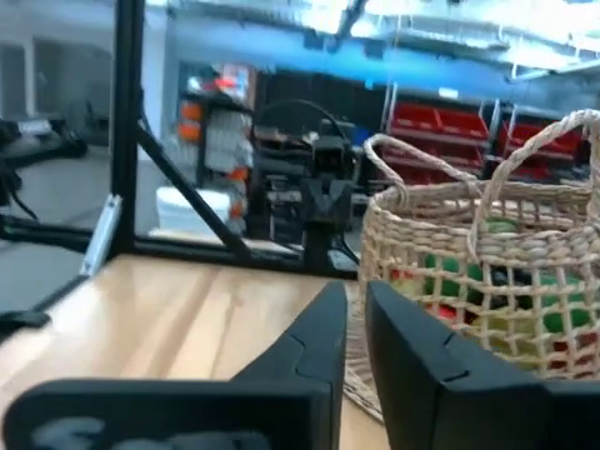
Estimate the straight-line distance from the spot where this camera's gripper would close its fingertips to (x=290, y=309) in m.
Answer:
0.507

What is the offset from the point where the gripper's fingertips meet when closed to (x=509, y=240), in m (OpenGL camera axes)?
(0.172, 0.005, -0.242)

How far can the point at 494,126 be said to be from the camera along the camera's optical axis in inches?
168.35

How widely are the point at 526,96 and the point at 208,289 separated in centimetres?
517.1

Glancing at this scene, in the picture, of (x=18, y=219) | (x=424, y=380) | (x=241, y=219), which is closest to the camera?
(x=424, y=380)

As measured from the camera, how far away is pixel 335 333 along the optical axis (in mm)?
73

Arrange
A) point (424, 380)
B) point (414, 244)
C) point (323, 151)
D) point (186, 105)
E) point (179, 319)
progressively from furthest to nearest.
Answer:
point (186, 105) → point (323, 151) → point (179, 319) → point (414, 244) → point (424, 380)

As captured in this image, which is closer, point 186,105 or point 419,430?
point 419,430

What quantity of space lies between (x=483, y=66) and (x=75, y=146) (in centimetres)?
483.9

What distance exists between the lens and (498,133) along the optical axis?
14.114 ft

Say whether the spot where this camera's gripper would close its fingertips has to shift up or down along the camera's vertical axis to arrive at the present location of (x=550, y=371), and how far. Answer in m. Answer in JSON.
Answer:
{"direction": "down", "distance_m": 0.117}

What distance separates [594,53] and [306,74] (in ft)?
10.967

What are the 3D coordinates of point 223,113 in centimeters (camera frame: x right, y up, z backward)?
(-50.3, 73.5, -267.5)

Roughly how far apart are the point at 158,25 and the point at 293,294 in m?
5.057

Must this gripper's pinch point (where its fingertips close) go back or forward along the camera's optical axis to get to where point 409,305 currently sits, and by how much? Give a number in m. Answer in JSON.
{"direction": "back", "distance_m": 0.022}

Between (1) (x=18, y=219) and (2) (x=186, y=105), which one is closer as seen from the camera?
(1) (x=18, y=219)

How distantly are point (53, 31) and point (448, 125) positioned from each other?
4.618 meters

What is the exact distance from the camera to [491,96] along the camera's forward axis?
4.677m

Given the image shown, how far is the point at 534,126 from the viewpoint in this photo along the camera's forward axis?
4.364 m

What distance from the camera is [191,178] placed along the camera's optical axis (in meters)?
2.683

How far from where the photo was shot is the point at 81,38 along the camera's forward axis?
15.751ft

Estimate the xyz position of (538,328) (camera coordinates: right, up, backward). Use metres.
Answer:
(0.210, -0.091, -0.346)

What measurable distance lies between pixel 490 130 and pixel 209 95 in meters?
3.141

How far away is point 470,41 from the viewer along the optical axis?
179.04 inches

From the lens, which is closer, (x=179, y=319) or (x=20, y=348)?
(x=20, y=348)

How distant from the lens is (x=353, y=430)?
0.372 meters

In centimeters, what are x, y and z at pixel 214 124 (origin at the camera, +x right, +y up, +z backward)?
(-55.6, 65.6, -265.5)
